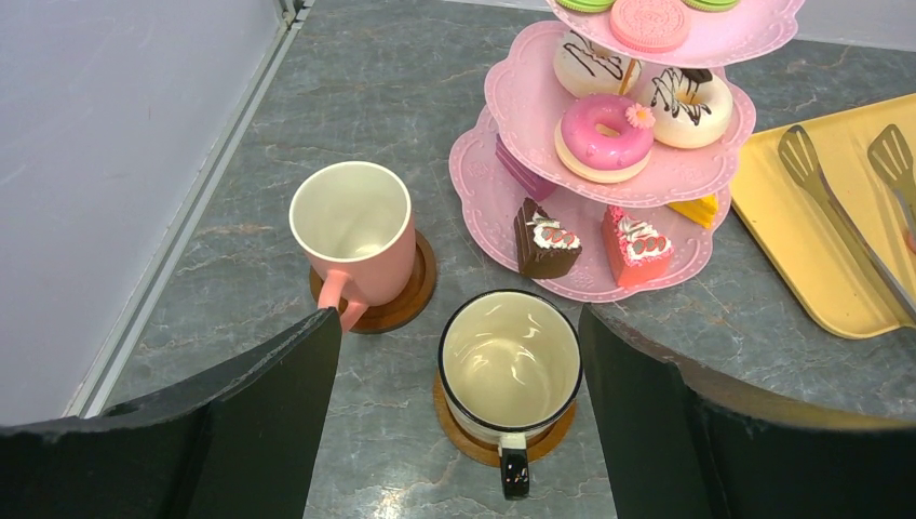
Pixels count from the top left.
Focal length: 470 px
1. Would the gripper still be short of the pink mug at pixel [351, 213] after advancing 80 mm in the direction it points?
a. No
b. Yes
b
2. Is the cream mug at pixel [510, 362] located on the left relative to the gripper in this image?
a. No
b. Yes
a
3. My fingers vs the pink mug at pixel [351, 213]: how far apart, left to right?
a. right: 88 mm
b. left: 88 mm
b
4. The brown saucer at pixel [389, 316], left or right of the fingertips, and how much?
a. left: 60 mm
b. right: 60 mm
a
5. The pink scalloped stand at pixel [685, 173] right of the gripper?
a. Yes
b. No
a
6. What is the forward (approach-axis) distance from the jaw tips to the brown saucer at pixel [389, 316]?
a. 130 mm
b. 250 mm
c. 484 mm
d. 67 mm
a
